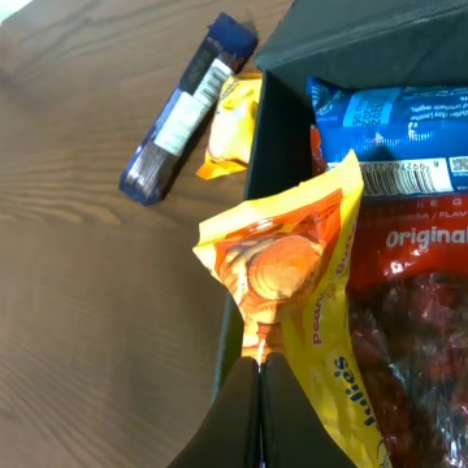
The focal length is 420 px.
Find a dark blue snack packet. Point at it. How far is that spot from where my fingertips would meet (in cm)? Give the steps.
Where the fingertips would meet: pixel (257, 387), depth ~ 9.5 cm
Dark blue snack packet: pixel (229, 43), depth ~ 28.9 cm
Ahead = object depth - fingertip depth = 28.9 - 9.5 = 19.4 cm
Right of the fingertips ~ -2.0 cm
Down from the fingertips ~ -16.5 cm
Total distance = sqrt(ahead**2 + right**2 + down**2) = sqrt(19.4**2 + (-2.0)**2 + (-16.5)**2) = 25.5 cm
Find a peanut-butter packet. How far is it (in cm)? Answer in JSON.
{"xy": [276, 245], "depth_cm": 11.6}
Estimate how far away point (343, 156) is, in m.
0.151
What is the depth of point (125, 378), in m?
0.296
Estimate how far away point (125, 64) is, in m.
0.410
